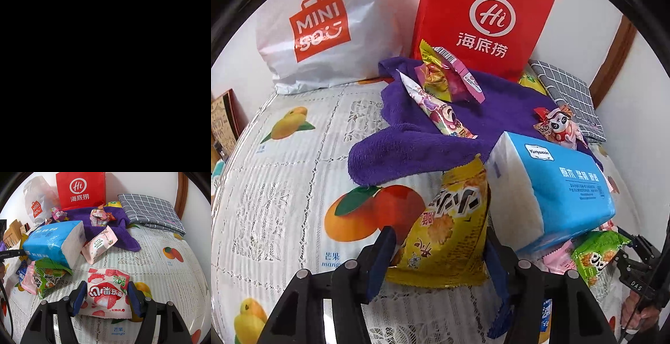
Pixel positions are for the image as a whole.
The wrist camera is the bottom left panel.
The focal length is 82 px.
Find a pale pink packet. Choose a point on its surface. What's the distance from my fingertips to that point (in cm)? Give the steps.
Where the fingertips would meet: at (107, 284), depth ≈ 12.9 cm
Pale pink packet: at (100, 244), depth ≈ 14.1 cm
Forward = object depth - fingertip depth = 14.1 - 12.9 = 1.2 cm
Right of the fingertips ≈ -1.3 cm
Down from the fingertips ≈ -6.7 cm
Total distance = √(forward² + right² + down²) = √(1.2² + (-1.3)² + (-6.7)²) = 6.9 cm
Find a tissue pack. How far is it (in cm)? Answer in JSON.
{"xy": [52, 243], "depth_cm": 10.3}
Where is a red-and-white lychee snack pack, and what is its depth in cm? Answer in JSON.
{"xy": [106, 292], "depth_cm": 9.8}
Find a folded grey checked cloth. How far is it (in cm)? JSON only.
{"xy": [152, 211], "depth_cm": 27.4}
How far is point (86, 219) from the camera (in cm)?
28.0
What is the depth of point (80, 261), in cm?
15.2
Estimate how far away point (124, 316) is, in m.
0.08
